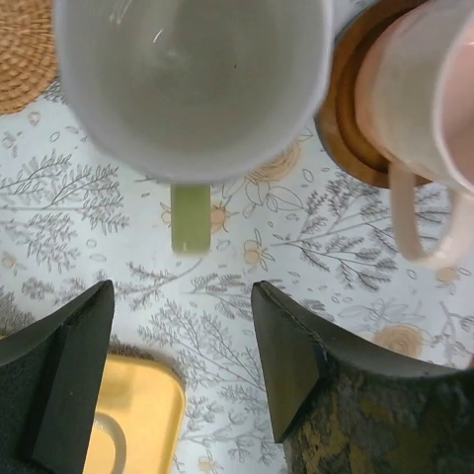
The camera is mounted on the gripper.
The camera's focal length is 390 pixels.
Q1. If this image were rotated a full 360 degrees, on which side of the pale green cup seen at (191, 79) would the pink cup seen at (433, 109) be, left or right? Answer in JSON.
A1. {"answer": "right"}

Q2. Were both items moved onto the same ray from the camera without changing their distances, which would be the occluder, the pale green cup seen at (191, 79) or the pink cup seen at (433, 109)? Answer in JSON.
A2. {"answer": "the pink cup"}

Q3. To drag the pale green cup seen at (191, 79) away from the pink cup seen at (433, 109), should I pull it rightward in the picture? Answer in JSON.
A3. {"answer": "no"}

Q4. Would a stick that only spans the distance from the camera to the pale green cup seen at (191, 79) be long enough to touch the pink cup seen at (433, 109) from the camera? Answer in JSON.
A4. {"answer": "yes"}

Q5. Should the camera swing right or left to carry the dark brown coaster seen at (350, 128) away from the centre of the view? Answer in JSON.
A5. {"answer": "left"}

